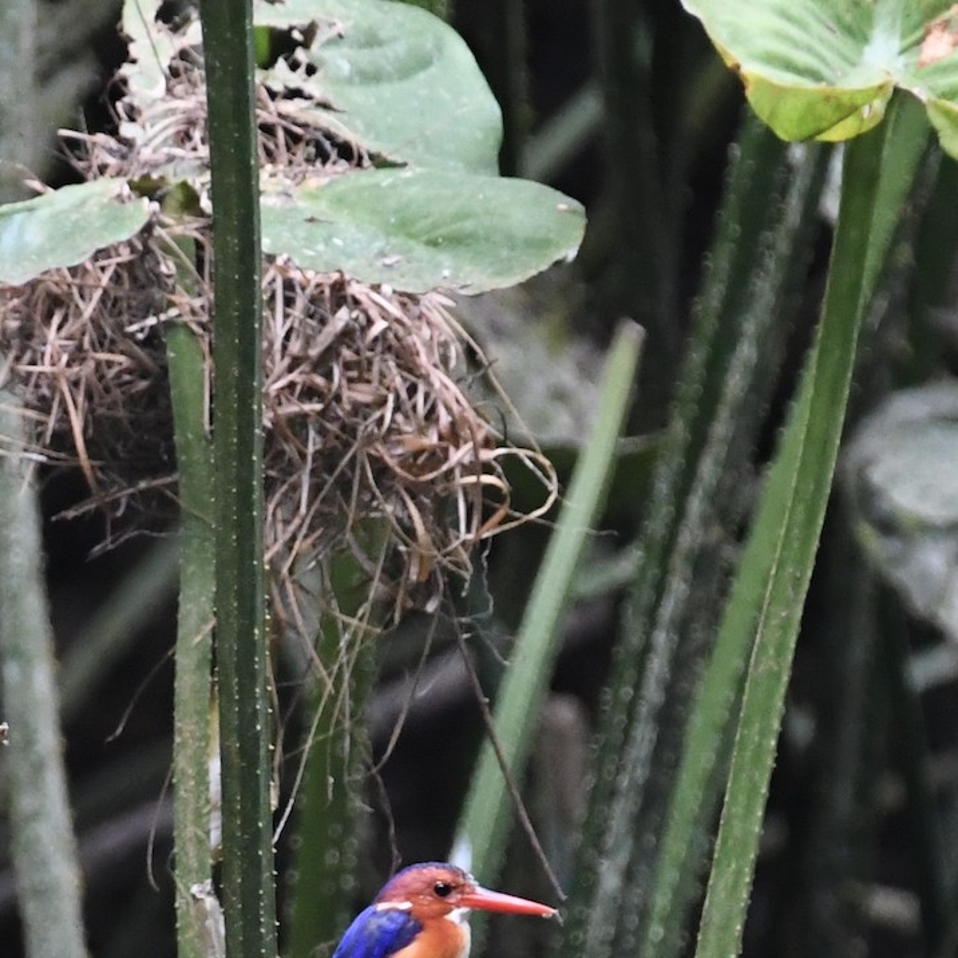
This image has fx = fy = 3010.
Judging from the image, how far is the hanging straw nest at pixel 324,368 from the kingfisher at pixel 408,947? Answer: Approx. 24.8cm
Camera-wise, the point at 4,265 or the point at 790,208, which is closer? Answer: The point at 4,265
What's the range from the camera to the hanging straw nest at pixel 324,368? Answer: Approx. 121.1cm
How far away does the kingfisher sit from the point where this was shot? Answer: Approx. 112.0cm
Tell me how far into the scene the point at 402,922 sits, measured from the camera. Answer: Approx. 113.1cm
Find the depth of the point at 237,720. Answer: Approx. 93.2cm
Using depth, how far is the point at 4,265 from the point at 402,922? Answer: Approx. 28.3cm
